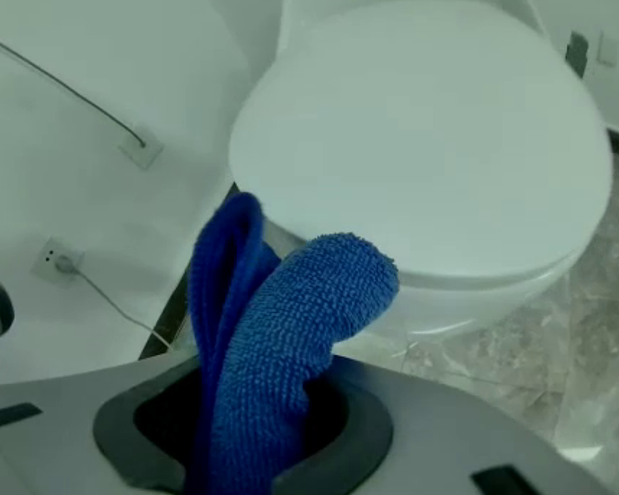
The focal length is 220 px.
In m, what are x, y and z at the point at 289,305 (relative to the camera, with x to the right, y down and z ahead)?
(-0.006, 0.019, 0.071)

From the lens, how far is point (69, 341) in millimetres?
287

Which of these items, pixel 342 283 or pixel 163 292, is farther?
pixel 163 292

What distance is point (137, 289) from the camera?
44.9 cm

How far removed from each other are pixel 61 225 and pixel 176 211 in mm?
308

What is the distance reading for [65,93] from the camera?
0.679 ft

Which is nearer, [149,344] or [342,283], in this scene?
[342,283]

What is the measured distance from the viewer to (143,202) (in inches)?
17.31

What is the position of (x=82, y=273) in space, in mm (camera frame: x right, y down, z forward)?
(-495, 65, 316)

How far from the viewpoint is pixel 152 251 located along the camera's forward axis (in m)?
0.478

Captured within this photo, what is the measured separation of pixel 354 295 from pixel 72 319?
602 millimetres

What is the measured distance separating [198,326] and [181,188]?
1.963 feet

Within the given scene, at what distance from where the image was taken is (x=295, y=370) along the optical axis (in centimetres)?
6.4

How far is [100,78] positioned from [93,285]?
50.3 centimetres

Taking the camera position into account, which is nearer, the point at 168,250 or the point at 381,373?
the point at 381,373

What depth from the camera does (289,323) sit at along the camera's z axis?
68 mm

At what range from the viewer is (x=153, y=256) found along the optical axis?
1.586 feet

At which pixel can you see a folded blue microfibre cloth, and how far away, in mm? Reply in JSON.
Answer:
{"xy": [277, 339], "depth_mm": 65}
